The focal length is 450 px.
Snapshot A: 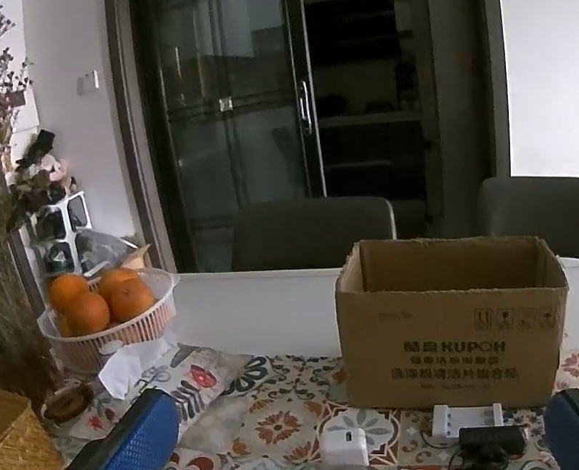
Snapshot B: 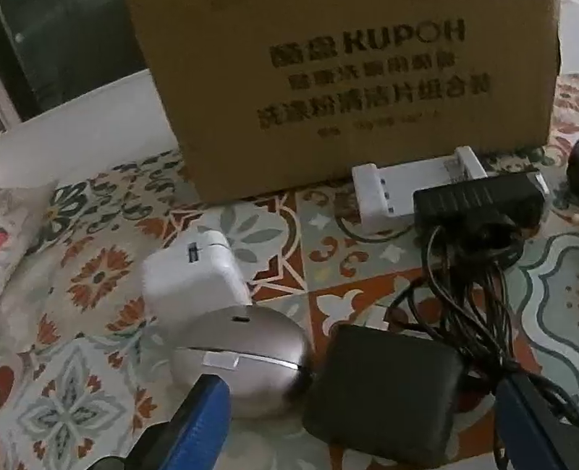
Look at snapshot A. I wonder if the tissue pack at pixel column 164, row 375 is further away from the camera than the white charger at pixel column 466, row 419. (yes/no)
yes
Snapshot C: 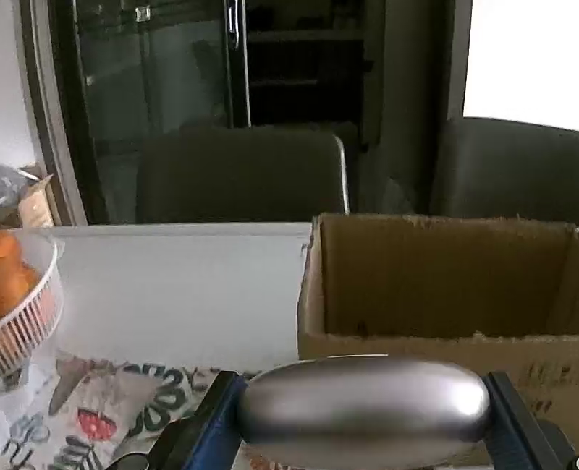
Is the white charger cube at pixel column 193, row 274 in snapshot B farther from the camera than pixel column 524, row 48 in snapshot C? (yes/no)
no
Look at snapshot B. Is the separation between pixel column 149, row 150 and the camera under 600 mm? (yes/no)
yes
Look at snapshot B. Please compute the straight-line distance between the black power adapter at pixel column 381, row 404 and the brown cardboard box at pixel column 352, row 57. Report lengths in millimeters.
approximately 168 mm
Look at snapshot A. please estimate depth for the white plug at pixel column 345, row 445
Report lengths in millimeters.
approximately 375 mm
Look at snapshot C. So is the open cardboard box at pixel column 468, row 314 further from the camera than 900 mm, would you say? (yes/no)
no
